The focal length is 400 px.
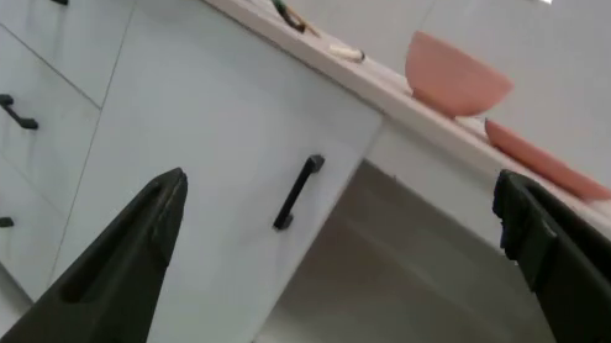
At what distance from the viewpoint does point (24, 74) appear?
0.774 metres

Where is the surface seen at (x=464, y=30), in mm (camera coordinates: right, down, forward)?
(355, -314, 901)

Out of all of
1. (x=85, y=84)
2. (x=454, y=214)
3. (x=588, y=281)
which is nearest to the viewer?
(x=588, y=281)

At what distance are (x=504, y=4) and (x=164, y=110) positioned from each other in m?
0.733

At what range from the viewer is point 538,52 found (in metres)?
0.831

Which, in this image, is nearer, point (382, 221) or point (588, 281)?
point (588, 281)

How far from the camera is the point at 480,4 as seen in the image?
0.879 m

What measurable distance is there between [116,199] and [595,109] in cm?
90.9

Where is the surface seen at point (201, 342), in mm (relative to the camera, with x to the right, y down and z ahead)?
(-153, 252, 582)

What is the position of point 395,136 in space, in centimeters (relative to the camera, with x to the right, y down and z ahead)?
(9.0, -3.5, 40.4)

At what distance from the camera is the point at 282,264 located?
49.2 centimetres

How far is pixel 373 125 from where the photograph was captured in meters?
0.414

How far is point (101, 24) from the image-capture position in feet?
2.086

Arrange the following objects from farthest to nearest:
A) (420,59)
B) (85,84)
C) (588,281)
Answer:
(85,84) > (420,59) > (588,281)

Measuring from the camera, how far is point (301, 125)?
0.459 metres

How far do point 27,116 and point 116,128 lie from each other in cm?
26.7

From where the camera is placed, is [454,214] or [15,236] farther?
[15,236]

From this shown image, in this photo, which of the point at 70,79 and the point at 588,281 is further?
the point at 70,79

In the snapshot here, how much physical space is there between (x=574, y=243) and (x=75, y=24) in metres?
0.777

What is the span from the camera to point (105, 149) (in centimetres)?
65.7

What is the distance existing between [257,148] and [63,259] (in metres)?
0.509

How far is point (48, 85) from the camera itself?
29.03 inches

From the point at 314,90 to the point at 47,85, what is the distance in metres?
0.562
